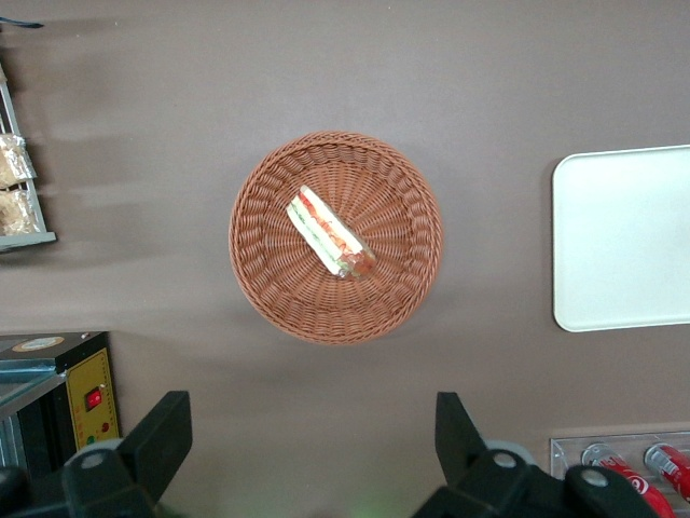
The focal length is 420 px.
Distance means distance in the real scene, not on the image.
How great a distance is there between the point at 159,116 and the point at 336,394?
0.499 m

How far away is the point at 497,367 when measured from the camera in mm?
655

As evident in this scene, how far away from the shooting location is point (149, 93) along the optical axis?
0.602 m

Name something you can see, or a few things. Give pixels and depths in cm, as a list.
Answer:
- basket (259,271): 61.3 cm

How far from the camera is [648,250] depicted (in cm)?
62.3

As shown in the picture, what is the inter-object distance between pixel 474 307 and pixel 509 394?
15.5 cm

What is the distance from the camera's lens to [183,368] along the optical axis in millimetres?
662

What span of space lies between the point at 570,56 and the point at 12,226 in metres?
0.833

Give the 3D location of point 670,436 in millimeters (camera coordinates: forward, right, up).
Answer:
(664, 514, -274)

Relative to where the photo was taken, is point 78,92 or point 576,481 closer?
point 576,481

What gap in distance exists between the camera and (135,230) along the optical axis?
63.1 cm

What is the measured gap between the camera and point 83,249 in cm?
63.7

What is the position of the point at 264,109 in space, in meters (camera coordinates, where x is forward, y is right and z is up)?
(0.603, -0.121, 0.224)

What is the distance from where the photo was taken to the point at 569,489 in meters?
0.095

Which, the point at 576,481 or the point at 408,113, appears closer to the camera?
the point at 576,481

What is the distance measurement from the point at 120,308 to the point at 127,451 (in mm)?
613

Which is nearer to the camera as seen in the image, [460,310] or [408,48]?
[408,48]

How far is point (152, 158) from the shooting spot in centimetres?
61.6
